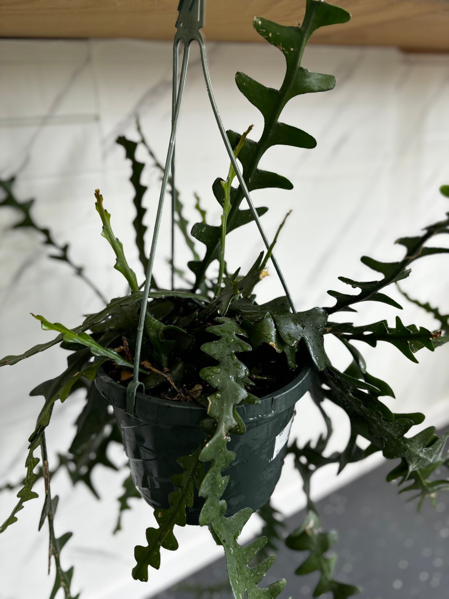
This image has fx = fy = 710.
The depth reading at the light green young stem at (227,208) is 55.7 centimetres.
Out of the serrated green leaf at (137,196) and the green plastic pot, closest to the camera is the green plastic pot.
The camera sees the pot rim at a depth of 51.5 centimetres.
